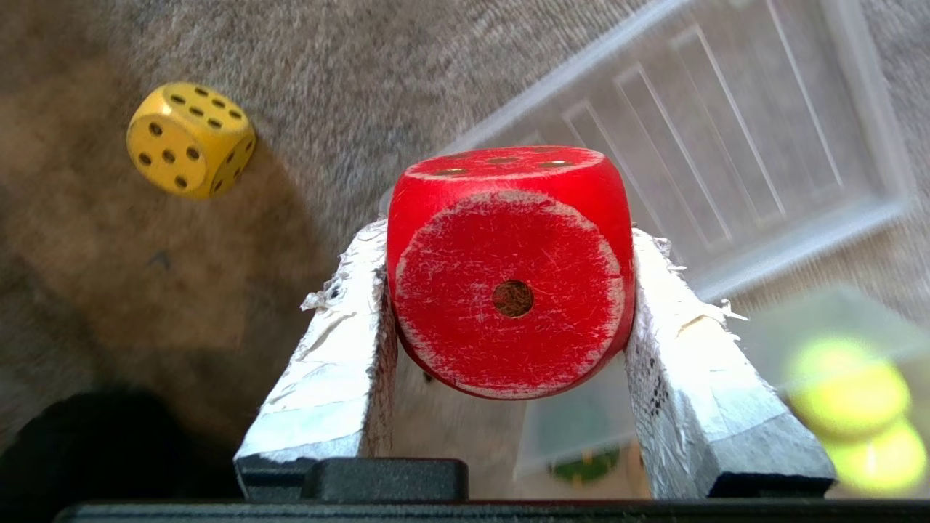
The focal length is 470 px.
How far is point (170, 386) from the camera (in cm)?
42.9
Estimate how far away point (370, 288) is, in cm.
10.2
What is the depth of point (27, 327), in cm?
41.0
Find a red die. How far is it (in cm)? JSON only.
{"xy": [509, 277], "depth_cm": 9.4}
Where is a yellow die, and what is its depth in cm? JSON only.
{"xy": [191, 140], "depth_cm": 25.5}
